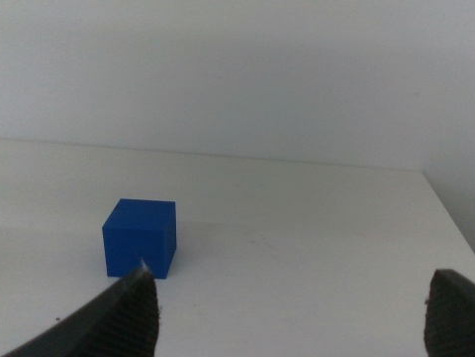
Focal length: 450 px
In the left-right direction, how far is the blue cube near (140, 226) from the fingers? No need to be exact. left 5 in
